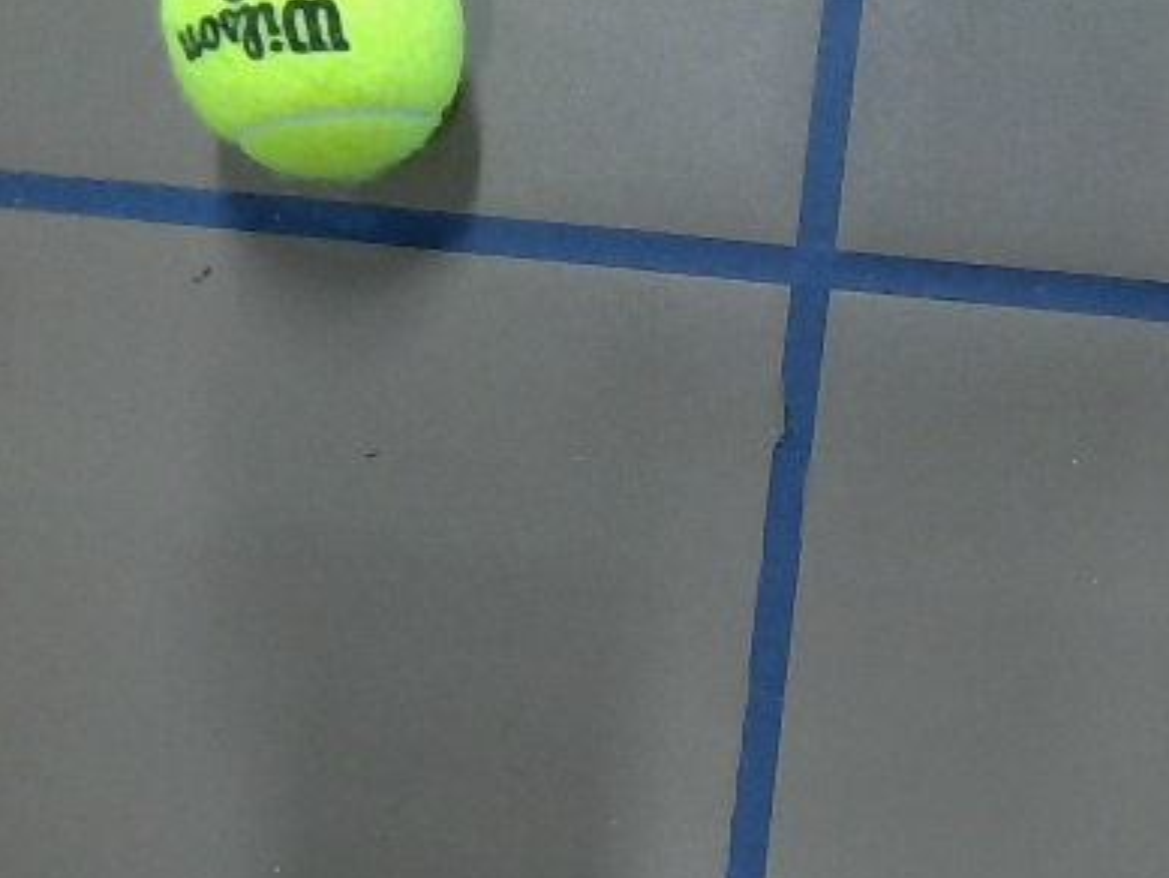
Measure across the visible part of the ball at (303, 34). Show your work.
True span: about 6.6 cm
Edge pixels: (163, 34), (464, 34)
Apparent span = 464 - 163 = 301 px
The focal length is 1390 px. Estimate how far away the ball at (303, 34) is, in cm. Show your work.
Distance = focal length * true span / apparent span = 1390 * 6.6 / 301 = 30.5 cm
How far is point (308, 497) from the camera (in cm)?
36.5
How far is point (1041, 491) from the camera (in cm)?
35.7
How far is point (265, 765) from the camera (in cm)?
36.6
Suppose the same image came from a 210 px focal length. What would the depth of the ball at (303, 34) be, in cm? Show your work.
Distance = focal length * true span / apparent span = 210 * 6.6 / 301 = 4.6 cm
